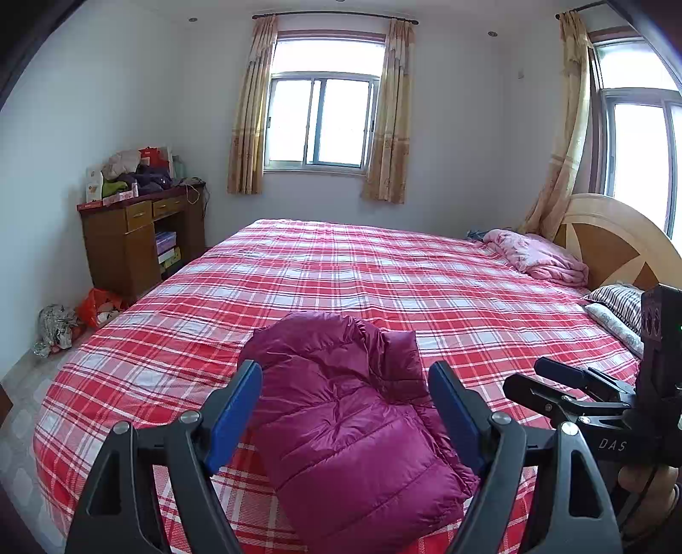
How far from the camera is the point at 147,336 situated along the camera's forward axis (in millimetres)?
409

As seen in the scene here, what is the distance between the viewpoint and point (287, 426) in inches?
8.82

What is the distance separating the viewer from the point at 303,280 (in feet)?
2.442

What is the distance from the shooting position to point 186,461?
5.6cm

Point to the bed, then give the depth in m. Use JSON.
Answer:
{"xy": [383, 272], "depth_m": 0.863}

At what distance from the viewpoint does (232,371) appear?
0.380m

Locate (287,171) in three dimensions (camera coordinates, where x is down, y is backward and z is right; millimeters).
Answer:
(-1098, -2140, -502)

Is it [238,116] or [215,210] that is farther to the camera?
[215,210]

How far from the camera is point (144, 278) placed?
1452 millimetres

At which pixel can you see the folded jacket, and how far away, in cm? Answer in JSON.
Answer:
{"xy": [354, 431], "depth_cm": 22.8}

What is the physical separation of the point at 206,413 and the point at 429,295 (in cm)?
71.6

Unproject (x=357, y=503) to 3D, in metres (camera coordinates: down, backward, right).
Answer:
(0.175, -0.166, 0.012)

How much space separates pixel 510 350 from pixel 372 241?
857mm

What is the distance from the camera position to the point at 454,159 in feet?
6.624

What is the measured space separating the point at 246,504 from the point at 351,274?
0.684 metres

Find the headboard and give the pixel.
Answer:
(618, 238)

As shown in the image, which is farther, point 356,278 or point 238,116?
point 238,116

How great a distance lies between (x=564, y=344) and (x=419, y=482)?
64.9cm

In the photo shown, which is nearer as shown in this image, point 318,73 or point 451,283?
point 451,283

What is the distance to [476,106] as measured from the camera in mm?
1759
